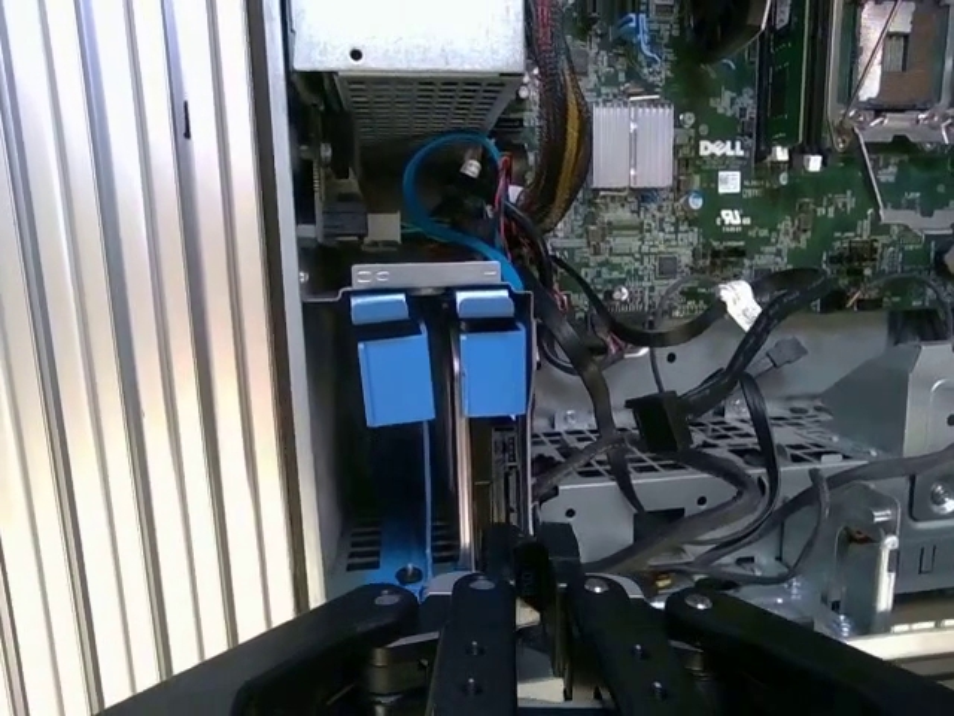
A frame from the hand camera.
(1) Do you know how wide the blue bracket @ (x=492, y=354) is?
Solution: 2.0 cm.
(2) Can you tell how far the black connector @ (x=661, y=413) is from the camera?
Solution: 15.3 cm.
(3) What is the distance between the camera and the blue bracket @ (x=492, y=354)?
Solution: 18.0 cm.
